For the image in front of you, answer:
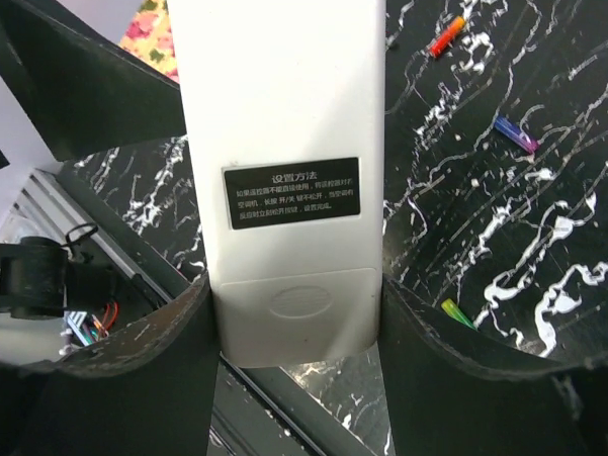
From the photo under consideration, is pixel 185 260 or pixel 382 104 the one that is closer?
pixel 382 104

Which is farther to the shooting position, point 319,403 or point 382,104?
point 319,403

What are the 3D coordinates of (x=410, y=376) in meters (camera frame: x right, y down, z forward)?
(0.026, 0.036, 0.095)

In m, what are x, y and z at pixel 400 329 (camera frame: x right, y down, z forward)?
(0.025, 0.027, 0.105)

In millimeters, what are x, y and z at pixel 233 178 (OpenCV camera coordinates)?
(-19, -13, 106)

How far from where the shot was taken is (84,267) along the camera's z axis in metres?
0.50

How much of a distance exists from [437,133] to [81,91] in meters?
0.33

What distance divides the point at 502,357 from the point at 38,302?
471 millimetres

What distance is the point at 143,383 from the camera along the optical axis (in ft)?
0.23

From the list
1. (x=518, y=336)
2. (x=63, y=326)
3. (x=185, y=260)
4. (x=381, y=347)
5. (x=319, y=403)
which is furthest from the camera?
(x=63, y=326)

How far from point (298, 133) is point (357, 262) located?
41 millimetres

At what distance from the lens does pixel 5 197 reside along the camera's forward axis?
26.85 inches

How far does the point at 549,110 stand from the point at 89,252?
58.8 centimetres

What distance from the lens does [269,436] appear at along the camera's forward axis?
397 mm

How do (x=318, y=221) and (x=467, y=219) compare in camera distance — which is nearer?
(x=318, y=221)

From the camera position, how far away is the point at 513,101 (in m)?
0.36

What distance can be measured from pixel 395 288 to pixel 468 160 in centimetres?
28.9

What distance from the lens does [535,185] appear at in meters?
0.34

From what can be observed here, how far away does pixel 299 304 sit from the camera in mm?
120

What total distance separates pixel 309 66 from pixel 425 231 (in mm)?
301

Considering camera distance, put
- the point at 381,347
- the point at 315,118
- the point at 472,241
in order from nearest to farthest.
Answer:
1. the point at 315,118
2. the point at 381,347
3. the point at 472,241

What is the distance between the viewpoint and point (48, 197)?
657 millimetres

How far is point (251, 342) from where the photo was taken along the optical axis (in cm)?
12.4
